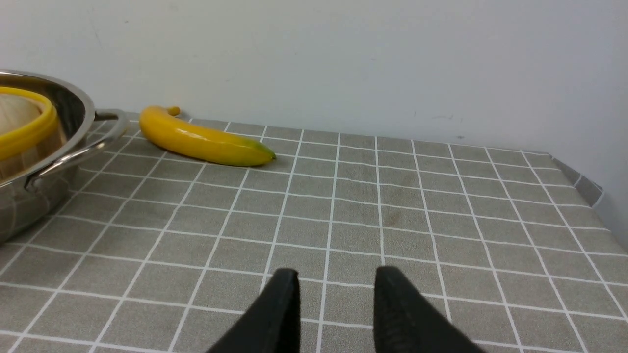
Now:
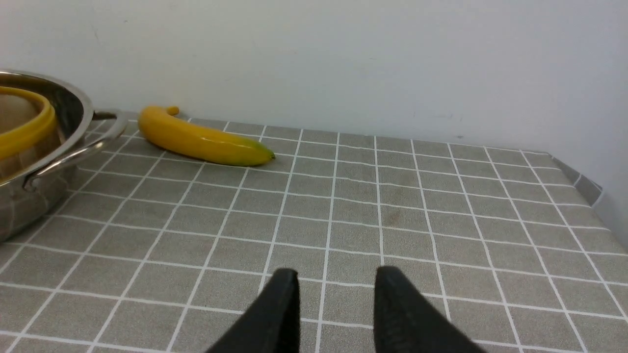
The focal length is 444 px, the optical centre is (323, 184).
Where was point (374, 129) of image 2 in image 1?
[373, 129]
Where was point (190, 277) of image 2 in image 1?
[191, 277]
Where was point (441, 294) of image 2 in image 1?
[442, 294]
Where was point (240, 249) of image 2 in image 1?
[241, 249]
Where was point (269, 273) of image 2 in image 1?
[269, 274]
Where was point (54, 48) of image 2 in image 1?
[55, 49]
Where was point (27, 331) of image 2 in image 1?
[29, 331]
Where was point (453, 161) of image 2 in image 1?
[453, 161]
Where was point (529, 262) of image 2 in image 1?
[529, 262]
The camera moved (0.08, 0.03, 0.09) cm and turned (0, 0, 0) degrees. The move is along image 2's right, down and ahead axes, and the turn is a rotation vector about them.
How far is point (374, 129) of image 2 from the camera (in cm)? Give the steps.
In image 1: (373, 129)
Lens distortion: small
With the camera's turn undone = (373, 129) rotated by (0, 0, 0) degrees = (373, 129)
Parallax in x = 373 − 374 = -1 px, too small to triangulate
Depth ≈ 60.0 cm
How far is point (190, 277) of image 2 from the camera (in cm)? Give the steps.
In image 1: (191, 277)
Lens distortion: small
With the camera's turn undone = (191, 277) rotated by (0, 0, 0) degrees = (191, 277)
Parallax in x = 191 − 190 = 1 px, too small to triangulate
Depth ≈ 34.9 cm
